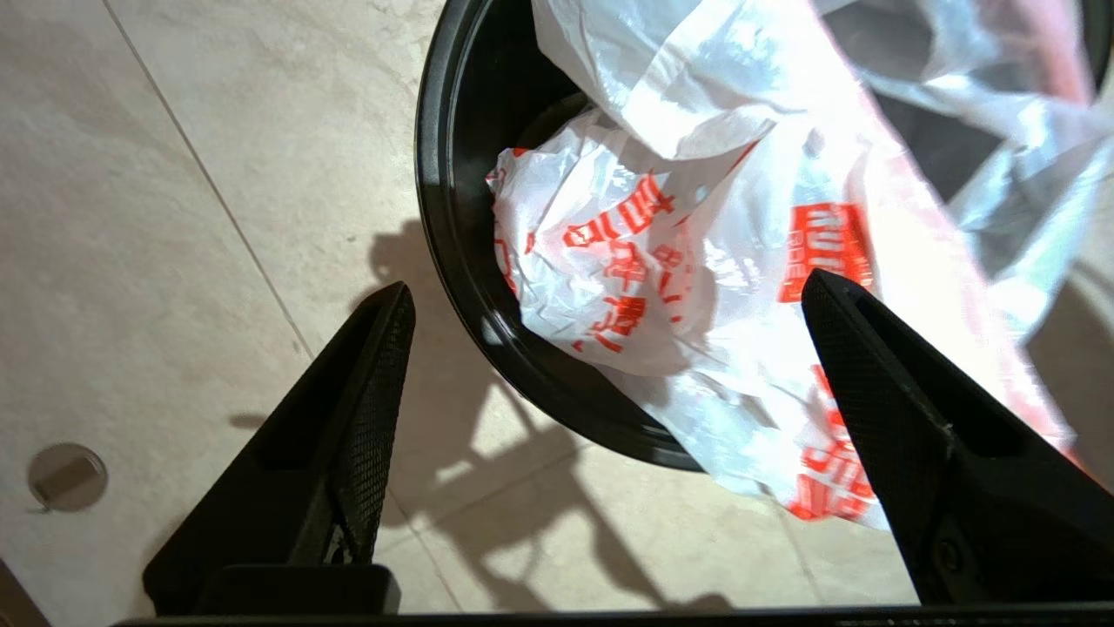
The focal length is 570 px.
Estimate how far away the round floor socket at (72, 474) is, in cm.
44.8
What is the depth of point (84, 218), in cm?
43.8
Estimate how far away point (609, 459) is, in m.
0.51
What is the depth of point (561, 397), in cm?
22.5
